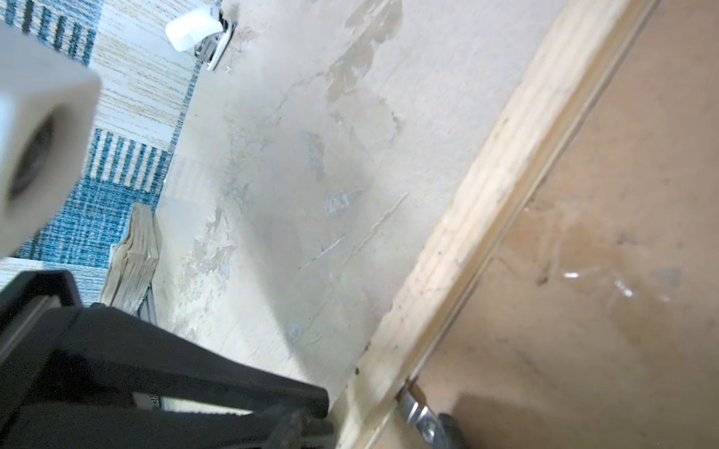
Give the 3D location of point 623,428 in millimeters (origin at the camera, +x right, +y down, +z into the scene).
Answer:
(55, 40, 68)

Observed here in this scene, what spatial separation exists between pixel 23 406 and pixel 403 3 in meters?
0.188

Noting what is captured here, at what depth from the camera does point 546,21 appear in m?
0.108

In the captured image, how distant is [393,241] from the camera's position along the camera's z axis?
13.9cm

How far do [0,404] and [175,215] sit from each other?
0.348 meters

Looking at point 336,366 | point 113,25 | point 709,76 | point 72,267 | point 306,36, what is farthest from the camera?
point 72,267

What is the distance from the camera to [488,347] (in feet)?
0.302

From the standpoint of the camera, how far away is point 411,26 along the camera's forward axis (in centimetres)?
15.7

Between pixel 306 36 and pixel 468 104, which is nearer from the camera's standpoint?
pixel 468 104

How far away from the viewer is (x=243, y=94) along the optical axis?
304 millimetres

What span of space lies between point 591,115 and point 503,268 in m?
0.041

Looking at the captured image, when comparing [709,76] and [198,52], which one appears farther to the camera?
[198,52]

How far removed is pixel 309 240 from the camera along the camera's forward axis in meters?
0.185

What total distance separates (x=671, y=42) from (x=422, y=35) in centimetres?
9.2

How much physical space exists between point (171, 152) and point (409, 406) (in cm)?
55.3

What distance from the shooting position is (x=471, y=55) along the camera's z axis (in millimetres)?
128

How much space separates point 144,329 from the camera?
0.108 m

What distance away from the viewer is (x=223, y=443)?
0.090 metres

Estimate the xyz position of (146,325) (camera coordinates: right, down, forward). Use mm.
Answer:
(-68, 30, 110)

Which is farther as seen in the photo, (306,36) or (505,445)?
(306,36)

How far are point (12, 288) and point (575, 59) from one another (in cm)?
17.8

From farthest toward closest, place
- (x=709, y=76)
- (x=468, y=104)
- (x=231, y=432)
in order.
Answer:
1. (x=468, y=104)
2. (x=231, y=432)
3. (x=709, y=76)

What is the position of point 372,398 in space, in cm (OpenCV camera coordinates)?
(0.4, 5.4, 11.1)
